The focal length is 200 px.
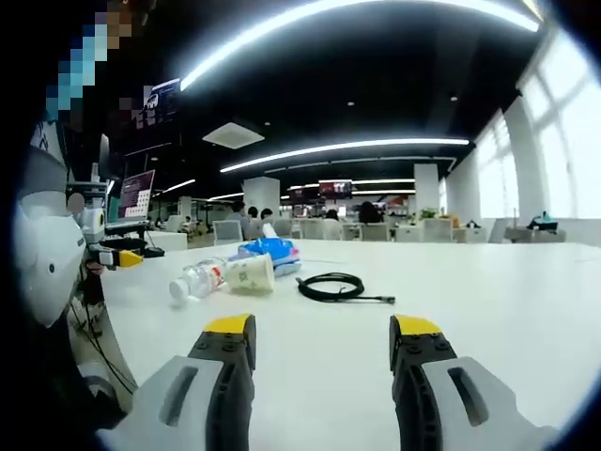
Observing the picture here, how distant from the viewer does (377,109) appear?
2.967 m

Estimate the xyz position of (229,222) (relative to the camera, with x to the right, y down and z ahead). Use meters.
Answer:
(-1.355, -0.097, 2.824)

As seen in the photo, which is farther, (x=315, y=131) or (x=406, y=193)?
(x=406, y=193)

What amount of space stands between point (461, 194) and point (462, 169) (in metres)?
0.565

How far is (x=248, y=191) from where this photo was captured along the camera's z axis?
500.2 cm

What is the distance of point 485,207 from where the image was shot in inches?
98.37

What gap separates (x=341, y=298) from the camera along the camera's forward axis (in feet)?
1.039

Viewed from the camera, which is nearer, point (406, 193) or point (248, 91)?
point (248, 91)

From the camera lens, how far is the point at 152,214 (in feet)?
14.076

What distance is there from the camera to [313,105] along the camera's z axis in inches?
115.84

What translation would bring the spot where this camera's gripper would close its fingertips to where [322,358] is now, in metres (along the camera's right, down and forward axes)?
(-0.007, 0.076, 0.044)

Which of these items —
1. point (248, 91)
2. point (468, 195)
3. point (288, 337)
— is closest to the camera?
point (288, 337)

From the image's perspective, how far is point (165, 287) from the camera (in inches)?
12.78

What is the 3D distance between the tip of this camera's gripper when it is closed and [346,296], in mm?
205

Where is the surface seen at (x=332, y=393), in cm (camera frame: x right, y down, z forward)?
(1.2, 13.4, 12.0)

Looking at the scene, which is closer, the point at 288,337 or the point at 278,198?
the point at 288,337

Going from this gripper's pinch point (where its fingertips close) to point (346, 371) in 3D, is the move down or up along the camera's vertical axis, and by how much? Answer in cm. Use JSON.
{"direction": "down", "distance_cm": 7.7}

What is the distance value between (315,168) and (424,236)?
134.74 inches

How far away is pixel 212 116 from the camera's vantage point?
282.1 centimetres

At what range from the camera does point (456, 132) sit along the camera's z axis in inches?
122.61

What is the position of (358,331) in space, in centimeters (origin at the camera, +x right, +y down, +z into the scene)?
(5.0, 12.9, 22.3)

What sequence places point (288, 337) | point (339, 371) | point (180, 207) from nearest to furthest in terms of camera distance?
point (339, 371) < point (288, 337) < point (180, 207)

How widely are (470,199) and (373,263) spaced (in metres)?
3.898

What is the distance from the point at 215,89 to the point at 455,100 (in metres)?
3.828

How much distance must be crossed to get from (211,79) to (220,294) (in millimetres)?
3038

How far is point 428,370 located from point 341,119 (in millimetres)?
3967

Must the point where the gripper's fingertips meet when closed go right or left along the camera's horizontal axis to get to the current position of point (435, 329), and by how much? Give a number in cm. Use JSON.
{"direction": "right", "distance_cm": 4.8}
